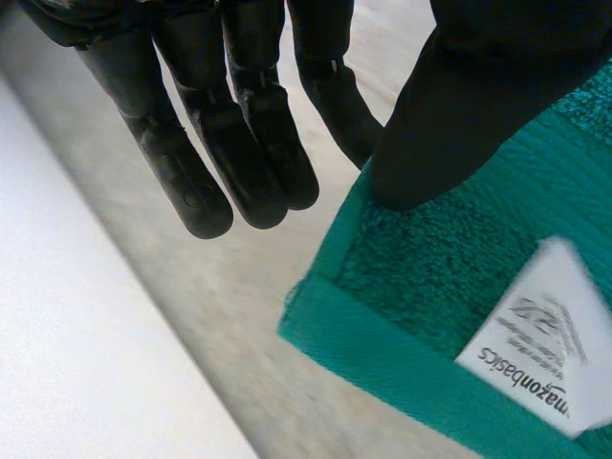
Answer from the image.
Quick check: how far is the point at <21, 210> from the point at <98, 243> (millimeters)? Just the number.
139
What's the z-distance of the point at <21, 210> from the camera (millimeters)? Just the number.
679
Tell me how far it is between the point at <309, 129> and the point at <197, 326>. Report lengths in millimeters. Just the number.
398
